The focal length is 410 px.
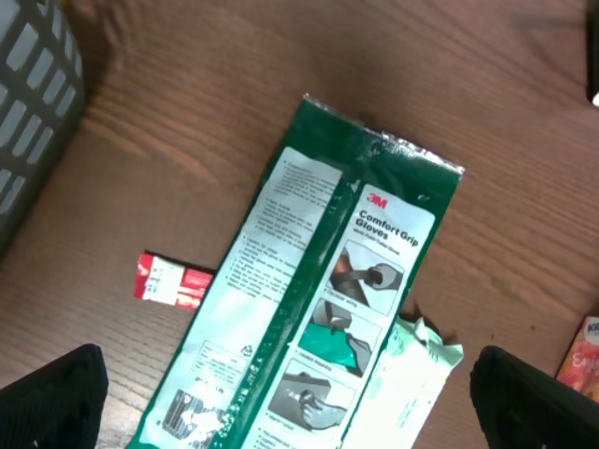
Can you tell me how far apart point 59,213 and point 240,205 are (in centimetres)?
13.7

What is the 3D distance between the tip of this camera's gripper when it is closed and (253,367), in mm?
203

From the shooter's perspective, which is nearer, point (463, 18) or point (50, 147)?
point (50, 147)

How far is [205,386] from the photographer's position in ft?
0.924

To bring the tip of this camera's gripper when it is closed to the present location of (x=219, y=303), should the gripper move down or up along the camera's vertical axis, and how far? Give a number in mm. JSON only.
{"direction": "down", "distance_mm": 23}

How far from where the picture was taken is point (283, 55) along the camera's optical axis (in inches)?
13.47

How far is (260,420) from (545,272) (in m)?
0.269

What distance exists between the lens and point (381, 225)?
12.07 inches

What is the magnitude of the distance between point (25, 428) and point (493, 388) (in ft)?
0.296

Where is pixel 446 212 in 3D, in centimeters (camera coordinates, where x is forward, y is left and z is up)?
(34.7, -12.4, 1.0)

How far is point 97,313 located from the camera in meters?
0.295

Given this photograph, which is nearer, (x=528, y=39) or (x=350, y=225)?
(x=350, y=225)

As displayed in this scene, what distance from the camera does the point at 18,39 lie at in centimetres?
18.4

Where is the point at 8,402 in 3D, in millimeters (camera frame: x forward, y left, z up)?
(65, 49, -30)

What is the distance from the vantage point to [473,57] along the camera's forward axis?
37.1 centimetres

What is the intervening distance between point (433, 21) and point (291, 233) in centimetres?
23.9

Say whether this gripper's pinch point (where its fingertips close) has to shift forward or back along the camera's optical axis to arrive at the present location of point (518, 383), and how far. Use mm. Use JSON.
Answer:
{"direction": "back", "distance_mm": 18}

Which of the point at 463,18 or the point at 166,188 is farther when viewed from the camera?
the point at 463,18

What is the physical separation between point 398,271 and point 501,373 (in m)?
0.222

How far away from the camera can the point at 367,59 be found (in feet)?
1.161

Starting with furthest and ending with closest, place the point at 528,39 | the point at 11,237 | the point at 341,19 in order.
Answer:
the point at 528,39, the point at 341,19, the point at 11,237

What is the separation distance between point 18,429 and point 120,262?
0.825 ft

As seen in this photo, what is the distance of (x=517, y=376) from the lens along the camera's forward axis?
0.078 metres

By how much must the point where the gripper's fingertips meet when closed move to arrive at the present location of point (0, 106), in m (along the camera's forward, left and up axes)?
(0.099, 0.144, 0.092)

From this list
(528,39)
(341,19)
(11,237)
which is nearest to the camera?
(11,237)

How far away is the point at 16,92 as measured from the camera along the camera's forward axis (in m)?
0.202

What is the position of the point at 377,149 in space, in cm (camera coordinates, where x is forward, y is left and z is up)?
(32.0, -6.1, 5.9)
